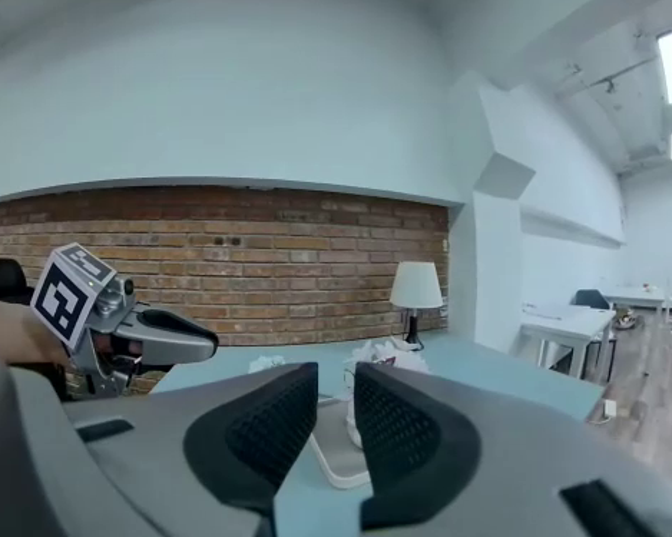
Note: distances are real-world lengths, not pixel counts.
A straight line from the spot at 262,116 to the spot at 399,194 would be 636 mm long.
Measured from the camera, the spot at 262,116 is 695 mm away.
The distance from the camera to the spot at 358,86 comes out to 782 mm.
Weighing the spot at 409,239 against the spot at 399,194 for camera distance, the nearer is the spot at 399,194.
